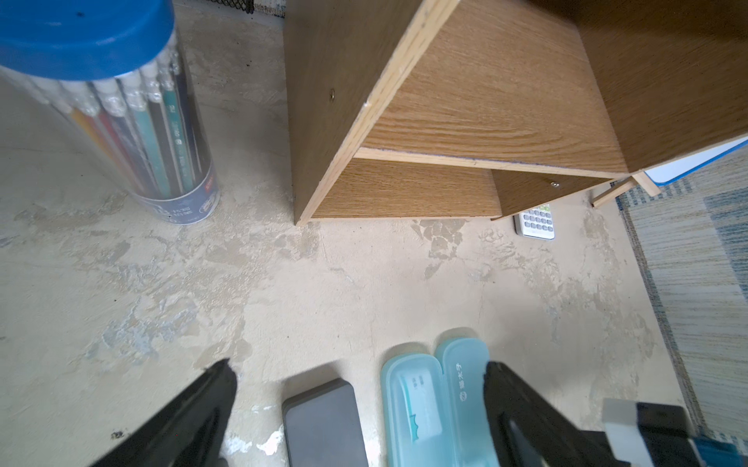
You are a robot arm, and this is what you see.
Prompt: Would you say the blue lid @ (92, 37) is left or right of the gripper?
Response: Left

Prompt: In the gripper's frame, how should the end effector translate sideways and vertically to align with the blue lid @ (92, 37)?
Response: Left by 90 mm, up by 102 mm

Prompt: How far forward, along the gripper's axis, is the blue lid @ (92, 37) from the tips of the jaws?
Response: Approx. 42 mm

